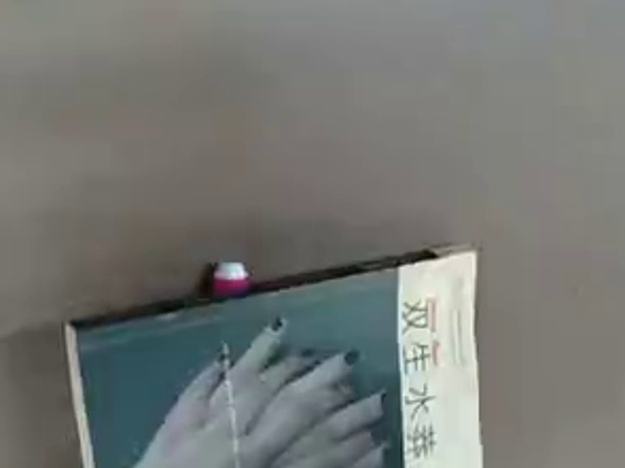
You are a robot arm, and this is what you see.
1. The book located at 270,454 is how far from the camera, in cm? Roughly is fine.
37 cm
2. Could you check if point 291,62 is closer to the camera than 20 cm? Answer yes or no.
No
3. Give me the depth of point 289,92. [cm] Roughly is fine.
38 cm
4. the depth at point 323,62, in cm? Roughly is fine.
39 cm
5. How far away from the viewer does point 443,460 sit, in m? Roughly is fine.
0.43 m
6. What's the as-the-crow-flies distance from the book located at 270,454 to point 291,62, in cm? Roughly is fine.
18 cm
